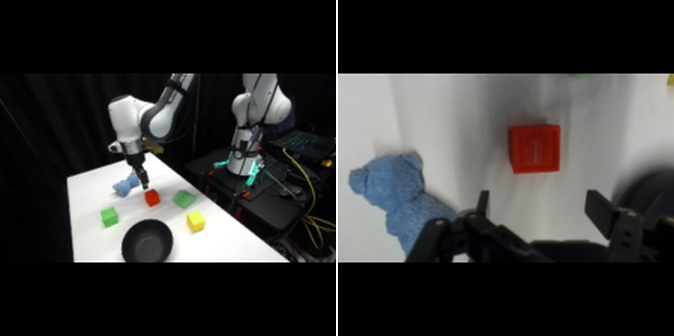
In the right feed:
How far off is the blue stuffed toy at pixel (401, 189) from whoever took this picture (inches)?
The camera is 8.9 in from the blue stuffed toy at pixel (401, 189).
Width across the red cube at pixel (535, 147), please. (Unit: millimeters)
That'd be about 58 mm.
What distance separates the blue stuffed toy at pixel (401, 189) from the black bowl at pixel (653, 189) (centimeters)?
I get 31.6 cm.
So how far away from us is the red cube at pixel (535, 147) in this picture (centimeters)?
It's roughly 20.8 cm from the lens.
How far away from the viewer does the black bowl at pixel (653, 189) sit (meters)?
Estimated at 0.229 m.
